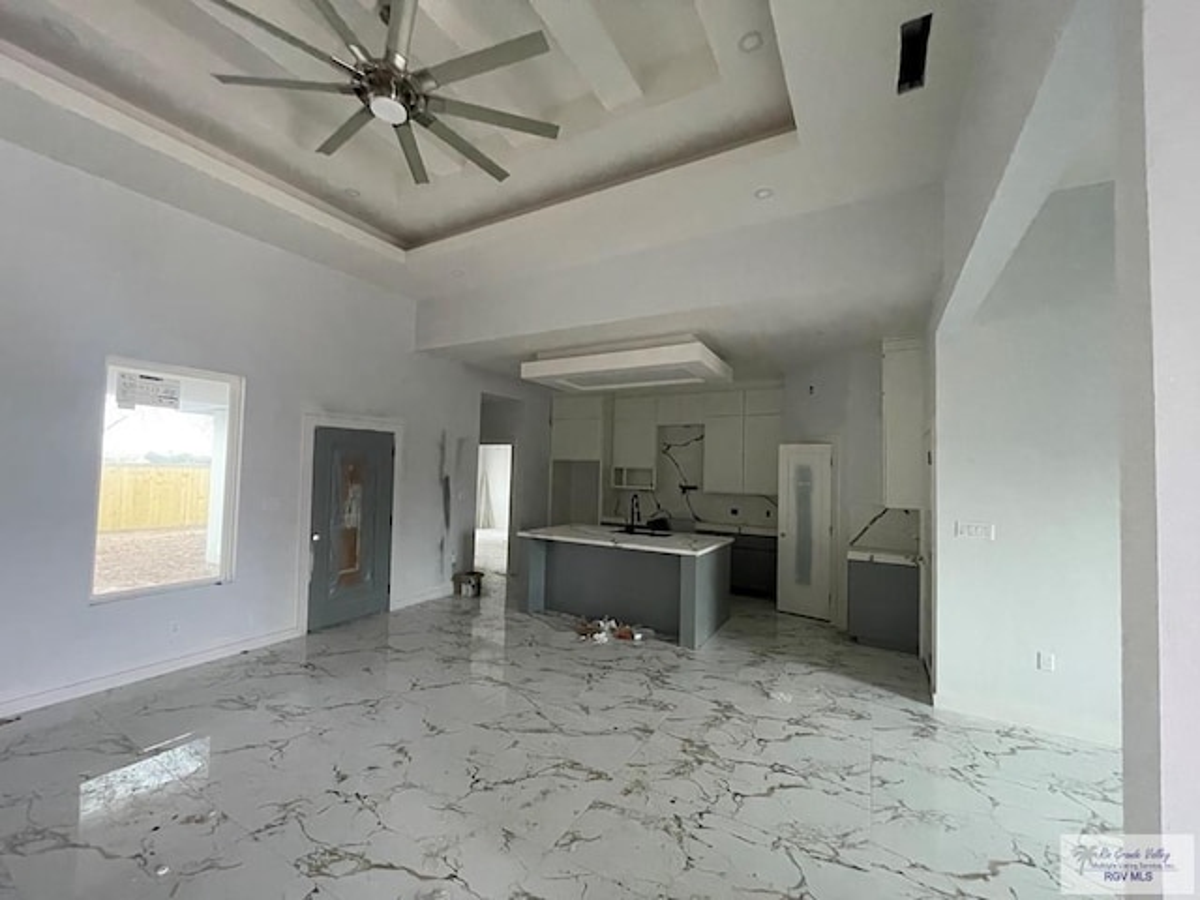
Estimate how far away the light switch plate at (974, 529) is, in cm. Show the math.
Endpoints: (953, 529), (996, 532)
Physical size ≈ 26.9 cm
Size in pixels = √((996 − 953)² + (532 − 529)²) = 43 px
Focal length ≈ 520 px
Distance = focal length × physical size ÷ size in pixels = 520 × 26.9 ÷ 43 = 325.3 cm
